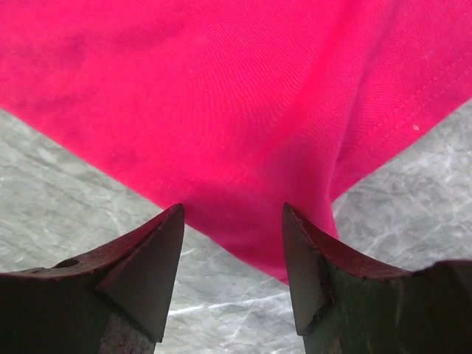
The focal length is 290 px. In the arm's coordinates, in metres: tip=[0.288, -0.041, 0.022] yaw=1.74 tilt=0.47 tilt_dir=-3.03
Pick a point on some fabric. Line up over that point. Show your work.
Fabric: at (231, 110)
Spot straight below the gripper: (231, 205)
Gap right in the image ≈ 0.001 m
Gap up in the image ≈ 0.049 m
Image right, in the arm's axes = (cos(yaw), sin(yaw)) = (cos(1.74), sin(1.74)) = (-0.168, 0.986)
Image up, in the arm's axes = (-sin(yaw), cos(yaw)) = (-0.986, -0.168)
Move = gap right · image right + gap up · image up = 0.001 · (-0.168, 0.986) + 0.049 · (-0.986, -0.168) = (-0.048, -0.007) m
Target = tip + move = (0.288, -0.041) + (-0.048, -0.007) = (0.240, -0.048) m
Length of the move = √((-0.048)² + (-0.007)²) = 0.049 m
Lined up to begin with (within 0.02 m)? 0.049 ≥ 0.02, so no
